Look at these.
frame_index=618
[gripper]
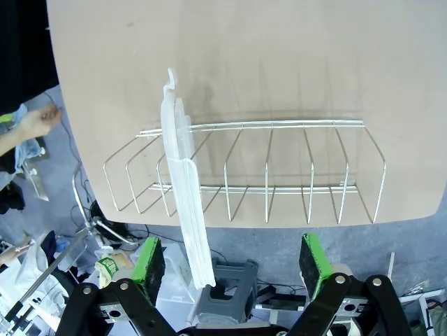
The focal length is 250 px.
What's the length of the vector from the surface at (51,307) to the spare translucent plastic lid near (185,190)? 2.03 metres
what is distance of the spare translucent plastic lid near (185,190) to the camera 0.17 metres
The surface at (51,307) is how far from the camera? 1.38 metres
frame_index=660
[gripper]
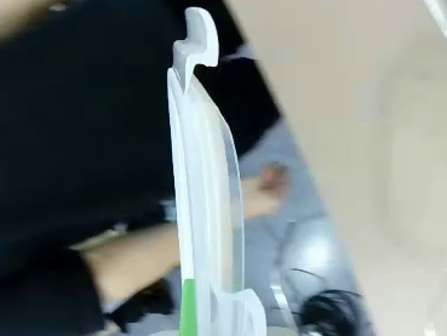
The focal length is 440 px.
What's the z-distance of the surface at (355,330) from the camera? 1.83 metres
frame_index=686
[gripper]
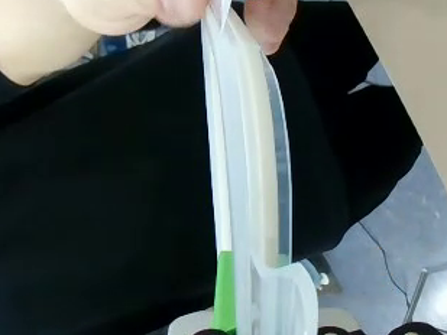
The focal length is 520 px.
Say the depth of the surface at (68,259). 0.48 metres
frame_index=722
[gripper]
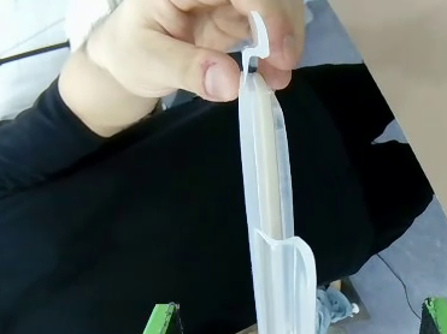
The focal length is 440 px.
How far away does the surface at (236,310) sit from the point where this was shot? 0.52 metres
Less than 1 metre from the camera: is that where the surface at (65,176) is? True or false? true
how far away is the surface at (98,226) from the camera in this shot 0.48 metres
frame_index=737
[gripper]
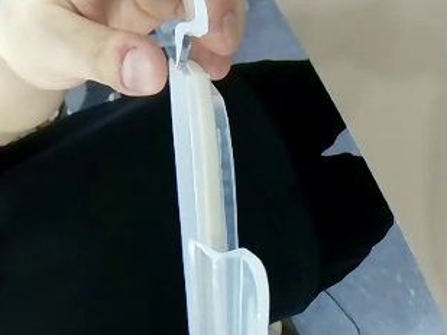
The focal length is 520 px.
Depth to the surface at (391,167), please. 0.48 metres
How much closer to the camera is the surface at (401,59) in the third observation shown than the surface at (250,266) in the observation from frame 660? 1.66 metres
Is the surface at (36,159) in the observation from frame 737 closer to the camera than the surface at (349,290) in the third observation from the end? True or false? true
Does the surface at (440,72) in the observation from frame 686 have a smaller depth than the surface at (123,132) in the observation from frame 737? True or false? true
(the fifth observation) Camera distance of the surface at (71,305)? 0.47 metres
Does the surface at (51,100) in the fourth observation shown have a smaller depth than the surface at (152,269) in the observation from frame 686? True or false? true
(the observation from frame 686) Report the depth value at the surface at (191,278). 0.54 metres
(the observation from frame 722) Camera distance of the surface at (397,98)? 0.48 metres
